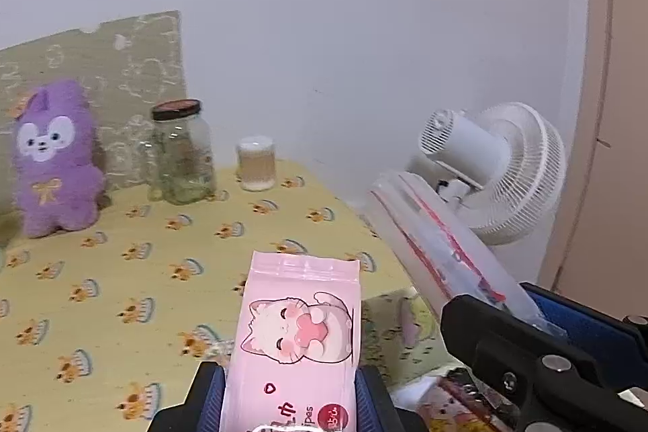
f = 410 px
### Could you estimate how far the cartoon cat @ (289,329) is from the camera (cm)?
12.8 cm

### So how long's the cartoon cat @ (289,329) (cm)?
3.2 cm

